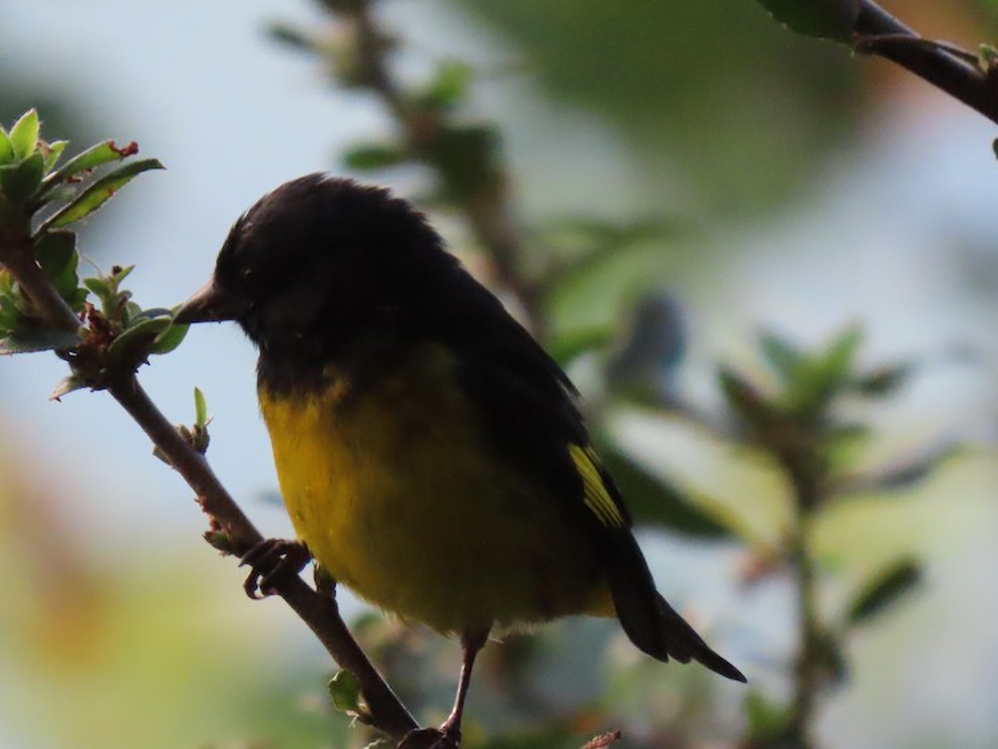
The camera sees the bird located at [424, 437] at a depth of 10 inches.
